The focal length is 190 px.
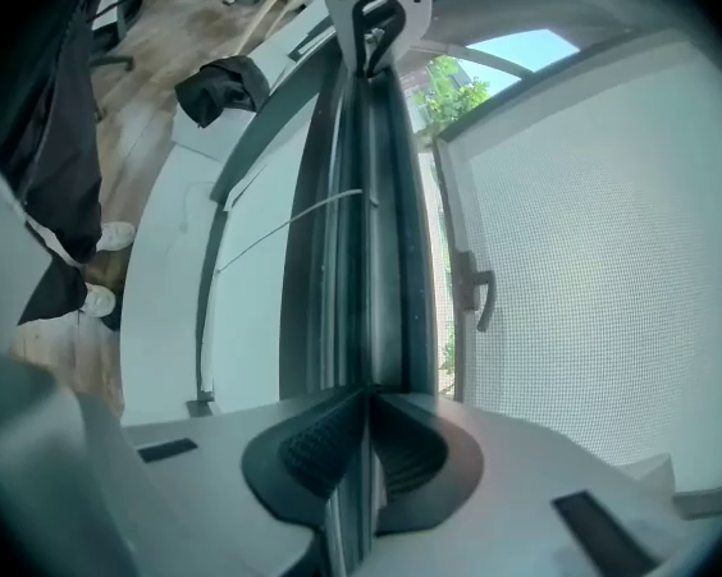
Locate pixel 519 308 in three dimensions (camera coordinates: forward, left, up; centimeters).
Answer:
(28.4, -28.0, -3.6)

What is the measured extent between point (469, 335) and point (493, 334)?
47mm

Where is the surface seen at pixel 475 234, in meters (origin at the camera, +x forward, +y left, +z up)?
(0.371, -0.245, 0.116)

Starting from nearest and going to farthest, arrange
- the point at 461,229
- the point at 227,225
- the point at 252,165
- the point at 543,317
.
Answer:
the point at 543,317
the point at 461,229
the point at 252,165
the point at 227,225

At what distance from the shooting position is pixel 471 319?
33.8 centimetres

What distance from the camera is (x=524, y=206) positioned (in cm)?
28.2

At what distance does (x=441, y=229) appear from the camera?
0.394 m

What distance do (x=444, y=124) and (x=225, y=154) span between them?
92.9cm

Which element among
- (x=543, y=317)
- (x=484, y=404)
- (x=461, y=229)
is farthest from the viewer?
(x=461, y=229)

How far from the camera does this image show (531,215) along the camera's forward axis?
0.887 feet

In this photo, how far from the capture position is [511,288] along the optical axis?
301mm

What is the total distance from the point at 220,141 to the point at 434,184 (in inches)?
36.93

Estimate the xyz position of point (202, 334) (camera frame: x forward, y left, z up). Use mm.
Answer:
(678, 668, -192)

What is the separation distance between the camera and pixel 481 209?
358mm

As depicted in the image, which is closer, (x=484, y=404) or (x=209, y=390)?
(x=484, y=404)

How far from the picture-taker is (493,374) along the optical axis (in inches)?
12.01

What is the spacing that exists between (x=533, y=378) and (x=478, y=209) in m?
0.352

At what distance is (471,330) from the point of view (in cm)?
33.9

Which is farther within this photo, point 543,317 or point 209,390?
point 209,390

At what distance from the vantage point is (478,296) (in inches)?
13.07

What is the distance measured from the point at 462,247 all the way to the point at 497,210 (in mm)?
107

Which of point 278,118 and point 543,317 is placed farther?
point 278,118

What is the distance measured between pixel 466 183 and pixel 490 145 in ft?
0.361
